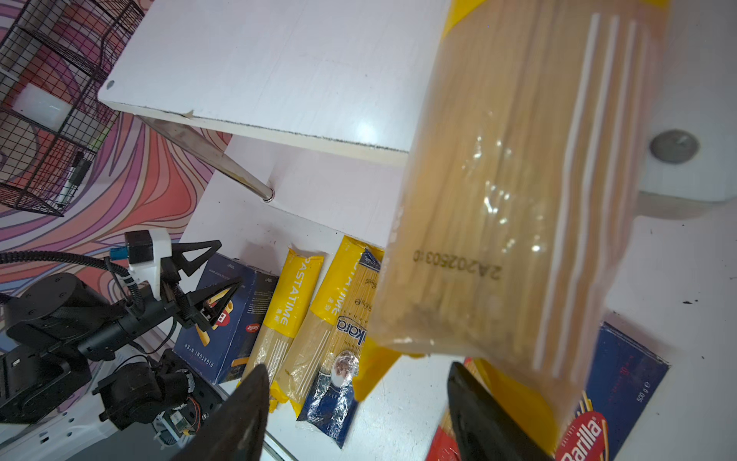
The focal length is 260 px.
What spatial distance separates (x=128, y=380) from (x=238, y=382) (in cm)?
17.9

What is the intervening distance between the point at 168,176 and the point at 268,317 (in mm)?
488

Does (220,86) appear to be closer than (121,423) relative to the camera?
Yes

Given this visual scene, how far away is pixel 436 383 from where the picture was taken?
0.398 metres

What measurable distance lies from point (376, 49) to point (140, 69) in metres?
0.277

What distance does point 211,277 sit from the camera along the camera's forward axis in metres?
0.526

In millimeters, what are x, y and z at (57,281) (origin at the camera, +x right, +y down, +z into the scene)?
(-358, 59, 310)

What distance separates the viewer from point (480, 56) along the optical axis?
96 mm

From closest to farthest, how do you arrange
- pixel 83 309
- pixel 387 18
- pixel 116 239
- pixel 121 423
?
pixel 387 18 → pixel 83 309 → pixel 121 423 → pixel 116 239

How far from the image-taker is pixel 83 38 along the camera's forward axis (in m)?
0.497

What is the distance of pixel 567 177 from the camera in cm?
7.2

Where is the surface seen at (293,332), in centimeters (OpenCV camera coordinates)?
(-11.4, 18.1, 48.7)

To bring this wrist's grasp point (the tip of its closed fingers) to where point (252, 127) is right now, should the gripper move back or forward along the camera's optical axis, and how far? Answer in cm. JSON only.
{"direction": "forward", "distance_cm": 9.1}

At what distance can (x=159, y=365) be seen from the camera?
57.0 centimetres

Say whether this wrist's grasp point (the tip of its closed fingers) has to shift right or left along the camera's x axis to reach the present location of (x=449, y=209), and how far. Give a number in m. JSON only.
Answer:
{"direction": "right", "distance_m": 0.031}

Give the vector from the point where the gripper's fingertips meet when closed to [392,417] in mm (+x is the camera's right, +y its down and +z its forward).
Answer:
(62, 226, 312)

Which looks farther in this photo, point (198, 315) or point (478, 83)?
point (198, 315)

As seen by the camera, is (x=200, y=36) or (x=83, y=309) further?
(x=83, y=309)

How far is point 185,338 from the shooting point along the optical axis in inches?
20.29

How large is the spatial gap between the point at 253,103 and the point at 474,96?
0.158m

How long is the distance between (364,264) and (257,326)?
24.3 centimetres

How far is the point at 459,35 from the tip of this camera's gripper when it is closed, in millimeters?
133

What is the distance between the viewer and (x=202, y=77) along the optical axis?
0.743 feet

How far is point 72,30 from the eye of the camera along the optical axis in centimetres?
48.0

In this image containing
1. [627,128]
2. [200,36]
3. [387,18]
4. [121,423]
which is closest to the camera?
[627,128]

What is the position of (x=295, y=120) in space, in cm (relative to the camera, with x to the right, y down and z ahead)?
(-3.8, -6.7, 16.8)

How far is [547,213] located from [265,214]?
0.610 meters
